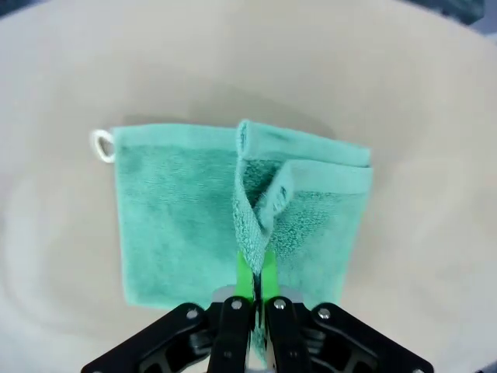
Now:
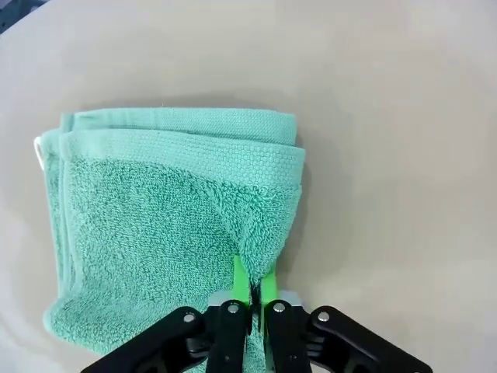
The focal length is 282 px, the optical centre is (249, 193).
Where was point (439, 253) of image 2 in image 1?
[402, 222]
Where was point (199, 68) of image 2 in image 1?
[267, 95]
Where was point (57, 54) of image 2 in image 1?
[115, 51]
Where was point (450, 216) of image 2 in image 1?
[410, 200]
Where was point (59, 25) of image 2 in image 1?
[114, 21]
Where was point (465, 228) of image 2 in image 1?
[418, 207]
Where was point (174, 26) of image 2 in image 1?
[247, 55]
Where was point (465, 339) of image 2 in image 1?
[418, 278]
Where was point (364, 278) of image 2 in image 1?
[360, 236]
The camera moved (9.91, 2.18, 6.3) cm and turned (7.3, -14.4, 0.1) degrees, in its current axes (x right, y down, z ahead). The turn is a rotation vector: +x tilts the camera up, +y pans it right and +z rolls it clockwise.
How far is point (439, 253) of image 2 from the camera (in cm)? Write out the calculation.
In image 1: (402, 222)
Lens distortion: too large to triangulate
Estimated depth ~ 14.0 cm
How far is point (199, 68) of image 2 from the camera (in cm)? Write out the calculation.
In image 1: (267, 95)
Lens distortion: too large to triangulate
Estimated depth ~ 15.3 cm
